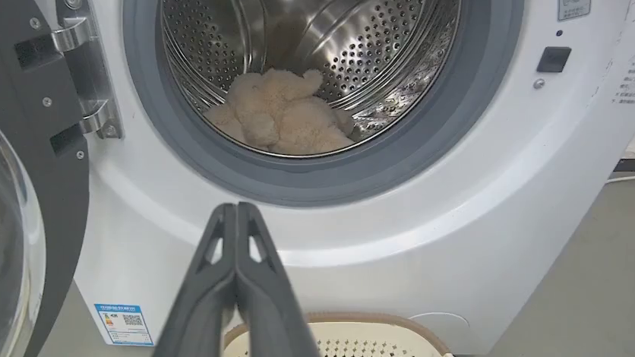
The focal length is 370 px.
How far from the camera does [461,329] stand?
0.561m

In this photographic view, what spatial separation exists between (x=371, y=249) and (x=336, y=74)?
0.388 metres

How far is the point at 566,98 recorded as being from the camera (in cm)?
38.0

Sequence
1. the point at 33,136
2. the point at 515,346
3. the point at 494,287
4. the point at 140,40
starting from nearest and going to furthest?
the point at 33,136 → the point at 140,40 → the point at 494,287 → the point at 515,346

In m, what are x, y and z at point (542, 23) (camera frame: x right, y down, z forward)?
(0.183, -0.127, 0.340)

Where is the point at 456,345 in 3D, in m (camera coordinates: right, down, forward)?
(0.203, 0.252, 0.589)

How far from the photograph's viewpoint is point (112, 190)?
1.210 feet

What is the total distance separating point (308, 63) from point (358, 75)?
10.0 cm

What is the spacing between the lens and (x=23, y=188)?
203 mm

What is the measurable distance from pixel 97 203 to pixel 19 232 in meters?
0.174

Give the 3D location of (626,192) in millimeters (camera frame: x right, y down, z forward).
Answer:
(762, 36, 1047)

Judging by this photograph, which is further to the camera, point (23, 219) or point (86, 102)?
point (86, 102)

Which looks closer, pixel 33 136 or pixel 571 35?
pixel 33 136

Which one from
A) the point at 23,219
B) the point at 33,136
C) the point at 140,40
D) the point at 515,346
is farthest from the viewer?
the point at 515,346

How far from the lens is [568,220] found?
1.466 feet

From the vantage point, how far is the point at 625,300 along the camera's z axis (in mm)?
771

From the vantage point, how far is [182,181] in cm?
39.7

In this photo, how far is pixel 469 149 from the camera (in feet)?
1.335

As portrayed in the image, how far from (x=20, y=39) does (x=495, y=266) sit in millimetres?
529

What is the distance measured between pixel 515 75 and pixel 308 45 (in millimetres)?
413

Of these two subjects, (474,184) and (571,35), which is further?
(474,184)

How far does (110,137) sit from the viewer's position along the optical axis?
0.353 m

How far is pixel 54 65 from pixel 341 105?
54.3 centimetres
